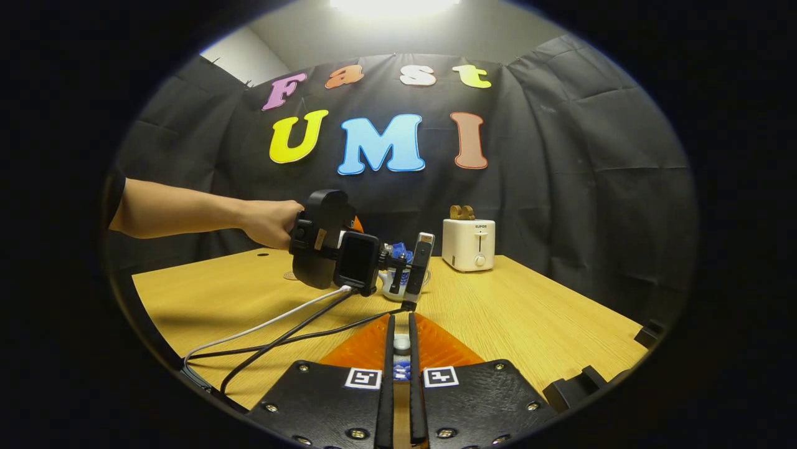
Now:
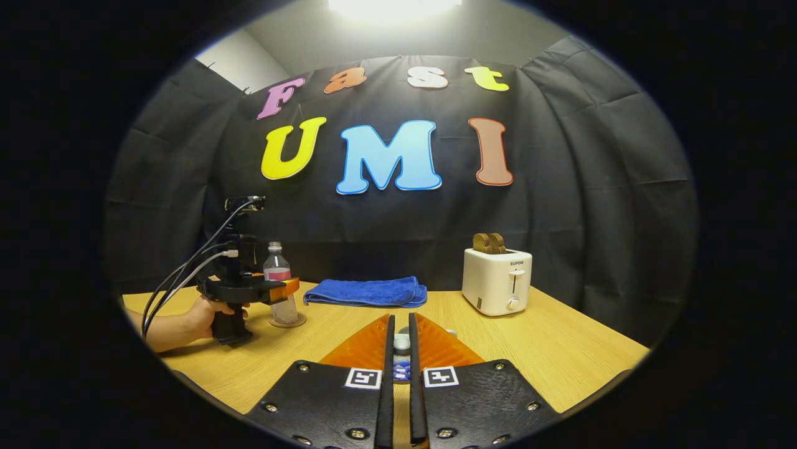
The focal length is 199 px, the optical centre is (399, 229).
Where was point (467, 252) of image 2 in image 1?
[445, 221]
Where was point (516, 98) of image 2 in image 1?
[498, 94]
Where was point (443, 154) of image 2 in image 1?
[427, 142]
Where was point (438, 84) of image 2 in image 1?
[426, 82]
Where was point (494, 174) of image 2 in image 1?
[471, 159]
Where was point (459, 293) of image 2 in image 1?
[439, 258]
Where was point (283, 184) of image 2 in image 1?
[289, 167]
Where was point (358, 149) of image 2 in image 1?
[356, 138]
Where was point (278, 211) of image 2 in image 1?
[285, 190]
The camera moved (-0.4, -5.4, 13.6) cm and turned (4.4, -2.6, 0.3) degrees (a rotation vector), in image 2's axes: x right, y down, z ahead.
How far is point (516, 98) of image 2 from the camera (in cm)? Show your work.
Same point in image 1: (498, 94)
Lens distortion: too large to triangulate
Depth ~ 59.5 cm
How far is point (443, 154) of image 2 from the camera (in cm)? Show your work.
Same point in image 1: (427, 142)
Lens distortion: too large to triangulate
Depth ~ 62.2 cm
